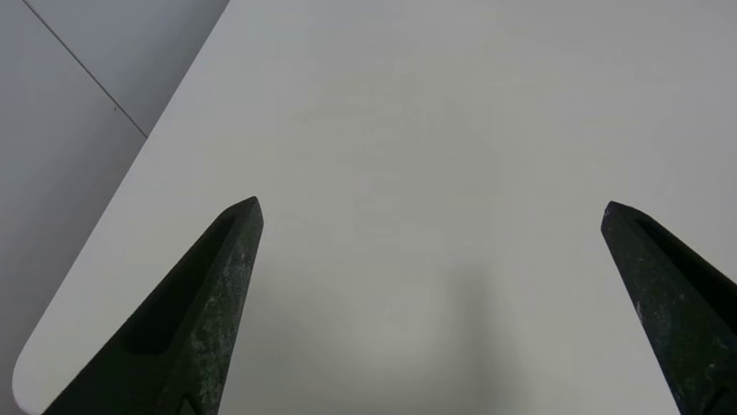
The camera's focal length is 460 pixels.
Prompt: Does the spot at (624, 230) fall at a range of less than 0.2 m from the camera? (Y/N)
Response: Y.

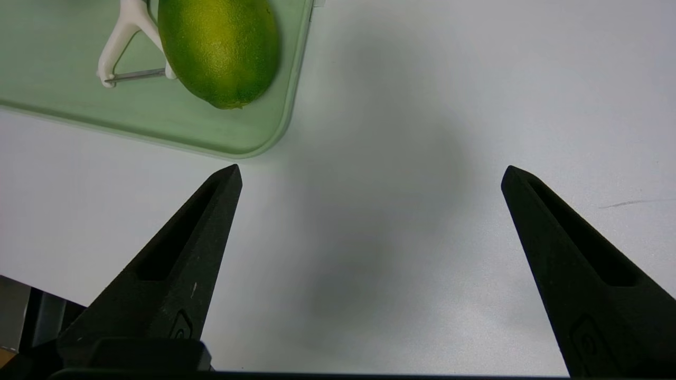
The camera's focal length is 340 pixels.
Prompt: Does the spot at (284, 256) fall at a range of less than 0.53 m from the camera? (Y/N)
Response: Y.

